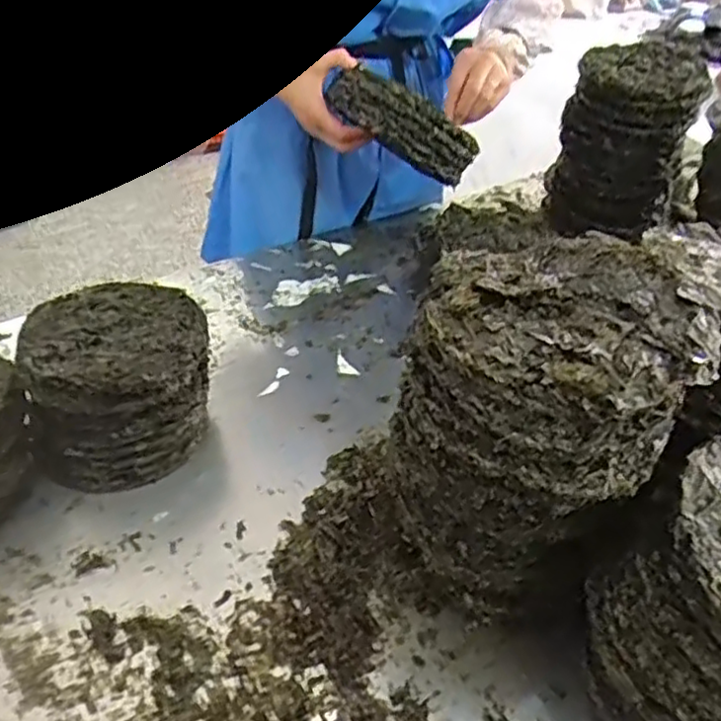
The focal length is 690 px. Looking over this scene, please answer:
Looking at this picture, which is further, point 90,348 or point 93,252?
point 93,252

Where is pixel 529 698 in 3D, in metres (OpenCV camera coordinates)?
(0.156, 0.311, 0.631)

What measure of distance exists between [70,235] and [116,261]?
20.6 cm

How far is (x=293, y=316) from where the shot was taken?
1066 millimetres

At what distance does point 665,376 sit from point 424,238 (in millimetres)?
718

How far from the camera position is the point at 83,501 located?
776 mm

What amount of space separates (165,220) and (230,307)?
186.1 centimetres

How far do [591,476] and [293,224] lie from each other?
0.845 m

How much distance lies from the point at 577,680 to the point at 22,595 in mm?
542

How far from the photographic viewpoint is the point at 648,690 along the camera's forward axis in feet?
1.650

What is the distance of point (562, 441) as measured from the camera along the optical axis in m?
0.476

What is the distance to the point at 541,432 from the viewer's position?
473 mm

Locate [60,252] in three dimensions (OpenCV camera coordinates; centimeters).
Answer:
(-114.5, -41.3, 262.6)

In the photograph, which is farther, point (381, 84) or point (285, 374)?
point (285, 374)

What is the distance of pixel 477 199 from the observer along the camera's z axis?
4.806 ft

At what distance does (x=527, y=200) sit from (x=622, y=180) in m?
0.241

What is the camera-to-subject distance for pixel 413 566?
0.718 meters

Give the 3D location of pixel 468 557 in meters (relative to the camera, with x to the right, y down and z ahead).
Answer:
(0.100, 0.182, 0.636)

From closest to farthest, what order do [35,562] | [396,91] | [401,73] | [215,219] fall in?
[35,562] < [396,91] < [401,73] < [215,219]

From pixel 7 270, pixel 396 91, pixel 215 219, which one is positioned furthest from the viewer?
pixel 7 270

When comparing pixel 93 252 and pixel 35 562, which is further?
pixel 93 252

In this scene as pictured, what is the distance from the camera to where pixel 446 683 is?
63.3 centimetres

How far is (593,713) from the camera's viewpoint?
0.614m
